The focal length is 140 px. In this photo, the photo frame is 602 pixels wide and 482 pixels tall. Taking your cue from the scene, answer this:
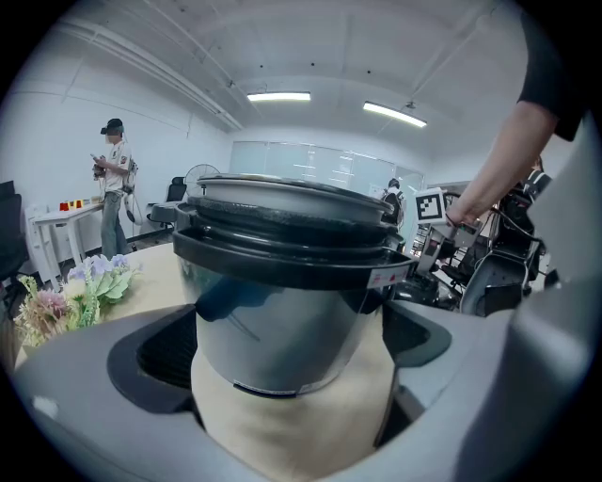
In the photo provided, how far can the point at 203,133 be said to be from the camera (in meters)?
2.604

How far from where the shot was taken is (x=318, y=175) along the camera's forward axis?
349.4 cm

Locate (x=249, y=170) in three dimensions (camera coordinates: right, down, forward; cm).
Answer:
(-137.0, -194.3, 367.5)

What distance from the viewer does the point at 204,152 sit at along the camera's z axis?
9.347 ft

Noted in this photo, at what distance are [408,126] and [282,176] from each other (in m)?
3.856

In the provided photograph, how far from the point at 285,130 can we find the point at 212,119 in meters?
1.995

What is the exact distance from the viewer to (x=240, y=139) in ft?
11.458

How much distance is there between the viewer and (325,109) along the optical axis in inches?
116.91

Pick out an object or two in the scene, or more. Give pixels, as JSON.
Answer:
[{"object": "person", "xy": [116, 184]}]

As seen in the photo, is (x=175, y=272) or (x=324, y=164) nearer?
(x=175, y=272)

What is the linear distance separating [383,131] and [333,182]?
202.8 cm

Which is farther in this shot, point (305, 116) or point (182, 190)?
point (305, 116)

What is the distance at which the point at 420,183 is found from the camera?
3.083m

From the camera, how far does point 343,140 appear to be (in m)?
3.168

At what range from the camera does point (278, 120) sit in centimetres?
323.1

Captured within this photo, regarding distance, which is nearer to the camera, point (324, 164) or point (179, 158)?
point (179, 158)

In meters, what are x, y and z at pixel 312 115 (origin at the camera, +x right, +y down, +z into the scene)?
(0.394, -3.334, 3.075)

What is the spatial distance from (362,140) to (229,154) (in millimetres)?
3784
